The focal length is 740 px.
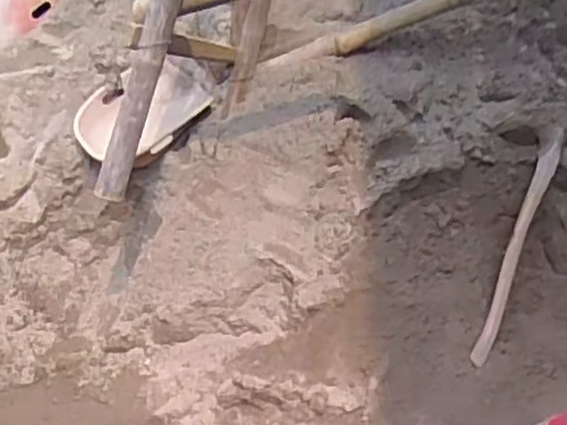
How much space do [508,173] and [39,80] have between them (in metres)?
1.471

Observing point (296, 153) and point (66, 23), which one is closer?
point (296, 153)

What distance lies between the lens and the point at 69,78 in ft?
7.595

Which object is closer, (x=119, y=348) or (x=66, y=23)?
(x=119, y=348)

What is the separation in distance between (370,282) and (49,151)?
42.27 inches

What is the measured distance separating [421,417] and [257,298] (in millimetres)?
504

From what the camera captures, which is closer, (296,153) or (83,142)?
(296,153)

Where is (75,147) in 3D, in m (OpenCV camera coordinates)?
(-0.634, -0.199, 2.232)

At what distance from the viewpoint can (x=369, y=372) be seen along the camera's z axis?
1.827m

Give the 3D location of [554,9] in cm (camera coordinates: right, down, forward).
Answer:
(75.6, -56.7, 207.5)

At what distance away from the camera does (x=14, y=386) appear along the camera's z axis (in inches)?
82.00

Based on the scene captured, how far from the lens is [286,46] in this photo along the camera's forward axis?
202.0cm

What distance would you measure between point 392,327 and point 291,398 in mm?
309

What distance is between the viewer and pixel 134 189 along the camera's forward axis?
2049mm

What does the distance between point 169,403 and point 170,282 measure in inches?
12.56

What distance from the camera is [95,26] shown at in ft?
7.787

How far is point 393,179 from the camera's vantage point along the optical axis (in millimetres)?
1975

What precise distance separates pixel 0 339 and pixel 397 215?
47.38 inches

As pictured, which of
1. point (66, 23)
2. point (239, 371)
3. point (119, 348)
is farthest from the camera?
point (66, 23)

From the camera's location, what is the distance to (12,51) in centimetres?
251.9

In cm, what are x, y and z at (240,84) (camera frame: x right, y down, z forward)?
(-12.0, -36.1, 207.4)

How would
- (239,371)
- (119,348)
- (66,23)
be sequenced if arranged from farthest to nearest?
(66,23) → (119,348) → (239,371)

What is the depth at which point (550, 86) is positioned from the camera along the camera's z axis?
205.6 cm
